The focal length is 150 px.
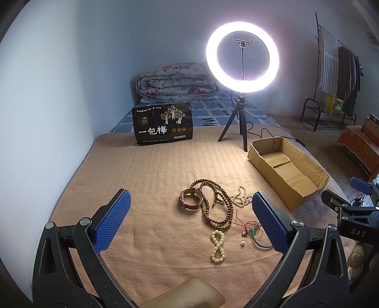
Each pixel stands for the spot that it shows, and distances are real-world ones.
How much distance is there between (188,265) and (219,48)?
0.590 meters

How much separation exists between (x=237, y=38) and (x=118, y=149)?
2.019ft

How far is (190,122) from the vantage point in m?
0.583

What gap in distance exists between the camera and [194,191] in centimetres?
36.3

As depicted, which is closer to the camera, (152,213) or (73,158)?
(152,213)

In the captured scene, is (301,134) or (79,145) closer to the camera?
(79,145)

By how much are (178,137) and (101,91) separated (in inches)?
19.90

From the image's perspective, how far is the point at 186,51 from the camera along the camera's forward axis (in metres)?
1.234

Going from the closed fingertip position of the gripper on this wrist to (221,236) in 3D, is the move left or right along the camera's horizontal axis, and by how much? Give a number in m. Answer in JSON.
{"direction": "right", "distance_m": 0.067}

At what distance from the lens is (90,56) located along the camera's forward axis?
1.556ft

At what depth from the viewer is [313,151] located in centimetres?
103.3

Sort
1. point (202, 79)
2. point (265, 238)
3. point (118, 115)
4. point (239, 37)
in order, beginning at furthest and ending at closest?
point (202, 79) > point (118, 115) > point (239, 37) > point (265, 238)

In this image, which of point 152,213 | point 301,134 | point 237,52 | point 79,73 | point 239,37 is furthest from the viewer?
point 301,134

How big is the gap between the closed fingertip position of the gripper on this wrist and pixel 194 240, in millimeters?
198

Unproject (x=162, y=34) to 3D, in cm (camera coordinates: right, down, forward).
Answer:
(-28.0, -116.0, 111.7)

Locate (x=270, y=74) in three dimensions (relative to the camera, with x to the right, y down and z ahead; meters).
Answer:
(0.285, -0.266, 0.411)

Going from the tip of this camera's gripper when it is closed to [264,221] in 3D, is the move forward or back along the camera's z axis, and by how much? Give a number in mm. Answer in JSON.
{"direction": "back", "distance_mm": 47}

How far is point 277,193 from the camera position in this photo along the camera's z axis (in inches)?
13.12

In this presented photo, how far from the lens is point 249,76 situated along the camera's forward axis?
434mm

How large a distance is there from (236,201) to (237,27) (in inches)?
20.65

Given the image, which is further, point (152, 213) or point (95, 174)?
point (95, 174)

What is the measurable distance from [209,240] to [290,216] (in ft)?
0.703

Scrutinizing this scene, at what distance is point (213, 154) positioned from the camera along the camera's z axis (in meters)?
0.512

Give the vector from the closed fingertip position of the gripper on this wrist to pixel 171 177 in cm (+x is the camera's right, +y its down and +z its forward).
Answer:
(-5.2, 4.8, 29.0)

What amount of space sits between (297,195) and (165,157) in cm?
42.3

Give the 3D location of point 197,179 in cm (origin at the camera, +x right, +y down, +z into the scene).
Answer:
(2.2, 8.5, 41.3)

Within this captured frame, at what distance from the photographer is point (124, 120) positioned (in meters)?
0.888
